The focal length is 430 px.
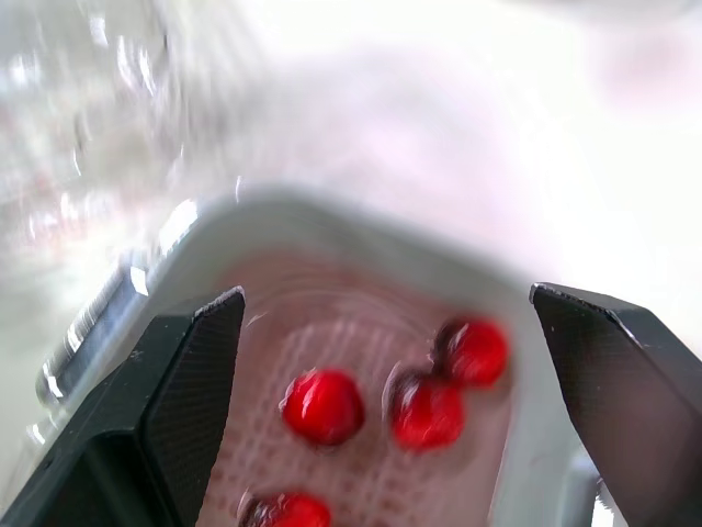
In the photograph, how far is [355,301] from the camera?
0.202 m

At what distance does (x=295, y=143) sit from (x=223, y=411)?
0.692ft

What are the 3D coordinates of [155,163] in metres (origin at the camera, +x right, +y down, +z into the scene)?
(-0.118, -0.061, 0.252)

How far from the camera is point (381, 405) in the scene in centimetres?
18.4

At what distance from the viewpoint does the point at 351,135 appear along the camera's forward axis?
272 mm

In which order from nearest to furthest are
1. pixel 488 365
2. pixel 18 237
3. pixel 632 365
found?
pixel 632 365 → pixel 488 365 → pixel 18 237

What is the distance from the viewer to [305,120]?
275 mm

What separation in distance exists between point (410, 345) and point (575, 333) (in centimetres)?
11.7

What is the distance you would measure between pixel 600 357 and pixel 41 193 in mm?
282

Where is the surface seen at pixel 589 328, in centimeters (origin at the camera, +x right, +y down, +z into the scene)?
(4.3, 1.1, 7.7)

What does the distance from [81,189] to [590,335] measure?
10.47 inches

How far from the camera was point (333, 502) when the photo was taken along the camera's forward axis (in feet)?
0.554

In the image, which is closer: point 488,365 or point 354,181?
point 488,365

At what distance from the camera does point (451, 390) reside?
0.171 m

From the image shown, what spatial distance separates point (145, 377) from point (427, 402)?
126 mm

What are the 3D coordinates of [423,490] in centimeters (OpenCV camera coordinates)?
(2.8, 9.0, 17.1)

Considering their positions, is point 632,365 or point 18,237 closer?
point 632,365

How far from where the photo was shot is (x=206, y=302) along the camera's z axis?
7.9 cm

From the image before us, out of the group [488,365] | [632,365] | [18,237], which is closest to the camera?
[632,365]

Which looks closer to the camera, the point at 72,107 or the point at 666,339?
the point at 666,339

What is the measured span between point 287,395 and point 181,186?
0.450 feet

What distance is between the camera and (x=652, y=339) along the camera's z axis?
0.066 m

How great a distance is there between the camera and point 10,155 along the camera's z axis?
9.69 inches
